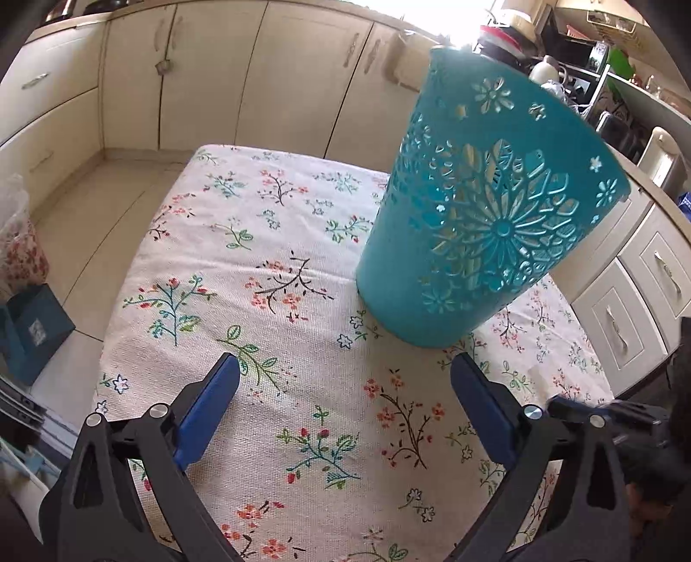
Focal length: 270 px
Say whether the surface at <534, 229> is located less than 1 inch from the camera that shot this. No
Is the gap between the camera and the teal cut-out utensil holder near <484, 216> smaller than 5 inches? Yes
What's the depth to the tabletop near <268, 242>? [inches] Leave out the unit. 7.3
